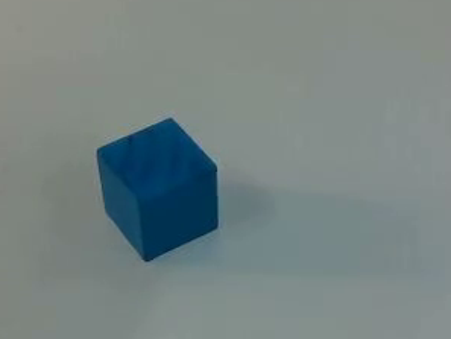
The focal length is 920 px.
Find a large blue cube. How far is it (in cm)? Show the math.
Pixel: (158, 178)
Edge pixels: (135, 133), (186, 242)
Size in the image = sqrt((186 - 135)**2 + (242 - 133)**2) = 120 px
True size ~ 6.6 cm
Distance = focal length * true size / size in the image = 920 * 6.6 / 120 = 50.6 cm
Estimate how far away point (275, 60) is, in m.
0.622
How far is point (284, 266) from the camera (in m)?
0.503
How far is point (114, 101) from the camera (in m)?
0.604
